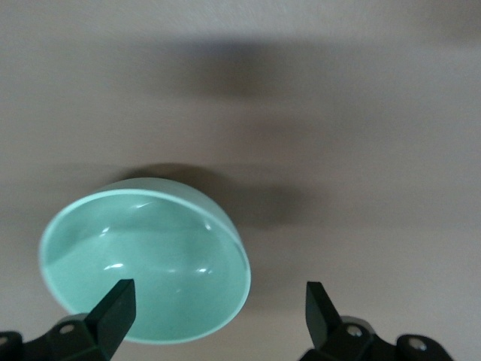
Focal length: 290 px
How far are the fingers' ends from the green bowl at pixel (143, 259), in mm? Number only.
98

